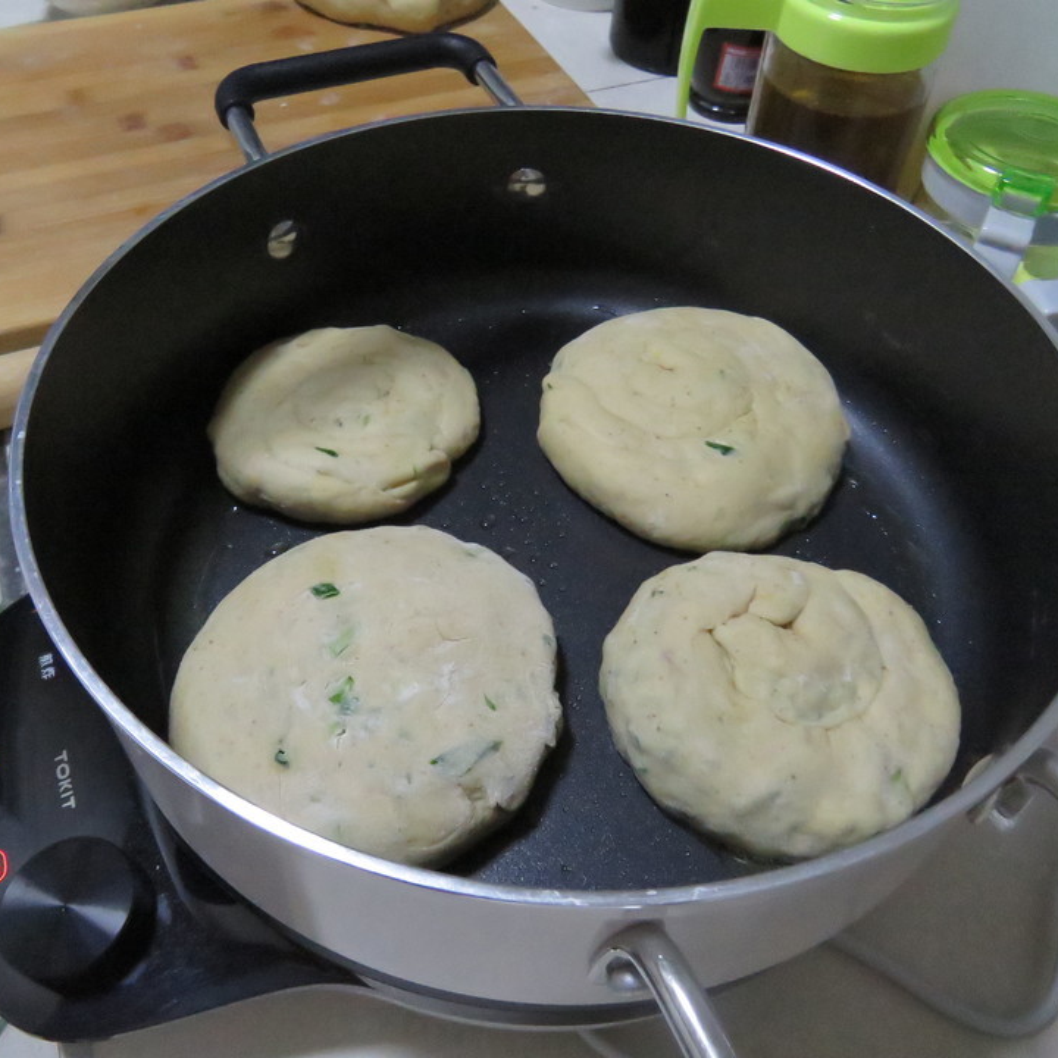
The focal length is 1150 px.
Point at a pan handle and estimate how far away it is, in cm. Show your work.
Location: (348, 72)
Endpoints: (216, 100), (490, 53)
Apparent span = √((490 - 216)² + (100 - 53)²) = 278 px
True span ≈ 9.6 cm
Depth = focal length · true span / apparent span = 1150 · 9.6 / 278 = 39.7 cm
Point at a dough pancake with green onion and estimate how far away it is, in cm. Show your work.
Location: (376, 692)
Endpoints: (174, 692), (554, 689)
Apparent span = √((554 - 174)² + (692 - 689)²) = 380 px
True span ≈ 10.6 cm
Depth = focal length · true span / apparent span = 1150 · 10.6 / 380 = 32.1 cm
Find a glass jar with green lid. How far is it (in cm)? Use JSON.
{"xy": [1023, 175], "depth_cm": 39.0}
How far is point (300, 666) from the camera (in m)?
0.322
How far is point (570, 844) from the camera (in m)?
0.327
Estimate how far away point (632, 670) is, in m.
0.331
